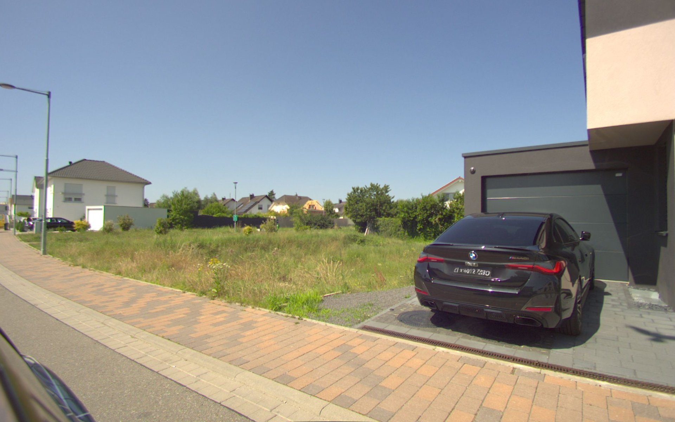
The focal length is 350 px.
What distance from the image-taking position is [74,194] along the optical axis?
128 ft

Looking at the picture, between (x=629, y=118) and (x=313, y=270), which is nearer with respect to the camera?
(x=629, y=118)

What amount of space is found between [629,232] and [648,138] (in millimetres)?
1799

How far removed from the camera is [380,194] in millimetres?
46300

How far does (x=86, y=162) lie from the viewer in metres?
43.8

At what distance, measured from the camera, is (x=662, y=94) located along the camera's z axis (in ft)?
16.4

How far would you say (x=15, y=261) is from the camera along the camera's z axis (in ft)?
41.2

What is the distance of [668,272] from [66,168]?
50080 mm

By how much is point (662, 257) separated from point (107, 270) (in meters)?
12.6

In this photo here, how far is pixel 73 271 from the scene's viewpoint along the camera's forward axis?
984 cm

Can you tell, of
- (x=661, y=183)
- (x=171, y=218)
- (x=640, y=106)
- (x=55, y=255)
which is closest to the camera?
(x=640, y=106)

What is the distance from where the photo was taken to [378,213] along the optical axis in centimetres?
4657

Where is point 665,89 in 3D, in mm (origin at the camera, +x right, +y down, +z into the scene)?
(4713, -1655, 4960)

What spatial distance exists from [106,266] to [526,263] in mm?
10511

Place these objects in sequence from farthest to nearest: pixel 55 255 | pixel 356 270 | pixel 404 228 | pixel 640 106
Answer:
pixel 404 228
pixel 356 270
pixel 55 255
pixel 640 106

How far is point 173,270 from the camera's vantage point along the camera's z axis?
9.70m

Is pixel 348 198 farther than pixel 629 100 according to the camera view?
Yes

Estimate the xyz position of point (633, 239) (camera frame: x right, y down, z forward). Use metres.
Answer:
(5.89, 0.56, 6.86)

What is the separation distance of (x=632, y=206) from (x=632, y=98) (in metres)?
2.60

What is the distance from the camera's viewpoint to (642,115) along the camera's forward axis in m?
5.18

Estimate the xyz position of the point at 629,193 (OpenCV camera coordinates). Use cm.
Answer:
(584, -32, 690)

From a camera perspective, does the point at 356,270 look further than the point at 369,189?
No

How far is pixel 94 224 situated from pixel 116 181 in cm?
721
